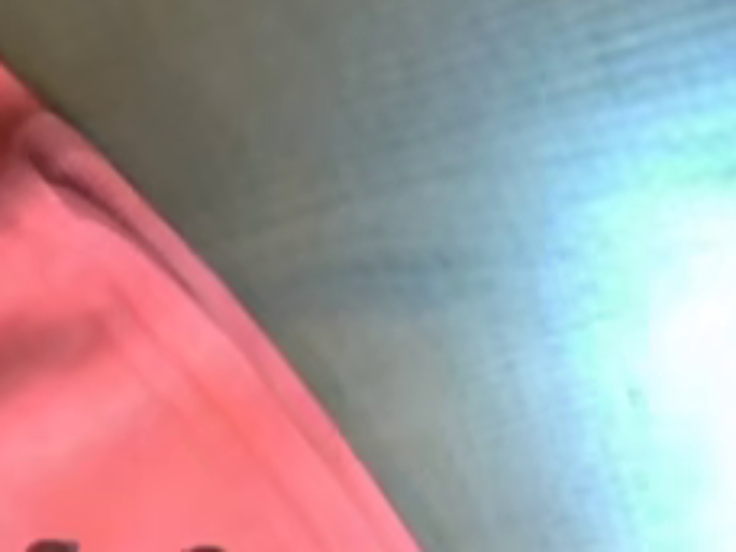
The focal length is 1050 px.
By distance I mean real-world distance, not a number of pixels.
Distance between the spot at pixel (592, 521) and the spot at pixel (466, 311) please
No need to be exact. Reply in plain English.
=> The distance is about 0.05 m.
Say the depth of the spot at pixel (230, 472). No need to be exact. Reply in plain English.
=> I'd say 0.19 m.
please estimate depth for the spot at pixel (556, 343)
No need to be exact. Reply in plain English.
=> Maybe 0.19 m.
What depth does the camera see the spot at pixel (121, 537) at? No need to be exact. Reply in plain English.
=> It's 0.19 m away.
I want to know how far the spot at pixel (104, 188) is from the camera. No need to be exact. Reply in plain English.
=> I'd estimate 0.16 m.
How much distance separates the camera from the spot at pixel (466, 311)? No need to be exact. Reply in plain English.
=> 0.18 m or so.
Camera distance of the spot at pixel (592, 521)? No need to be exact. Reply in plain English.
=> That's 0.21 m.
